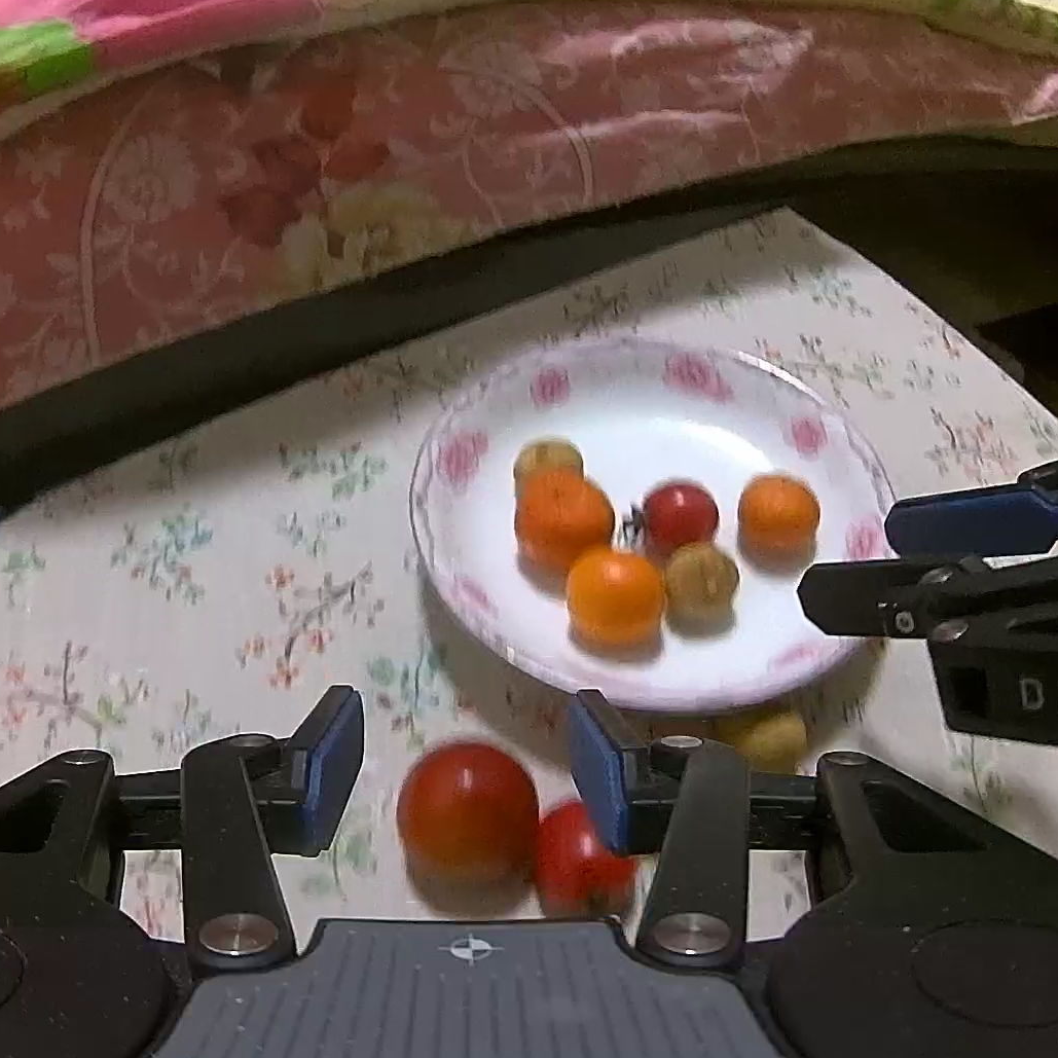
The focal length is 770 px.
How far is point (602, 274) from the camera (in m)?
0.39
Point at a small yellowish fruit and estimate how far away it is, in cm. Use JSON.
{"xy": [764, 731], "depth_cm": 22.0}
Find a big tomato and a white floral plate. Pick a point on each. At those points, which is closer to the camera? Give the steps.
Big tomato: at (466, 809), depth ≈ 19.8 cm
White floral plate: at (831, 656), depth ≈ 21.9 cm
Depths: 19.8 < 21.9
Answer: big tomato
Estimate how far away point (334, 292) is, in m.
0.35
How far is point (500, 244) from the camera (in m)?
0.36
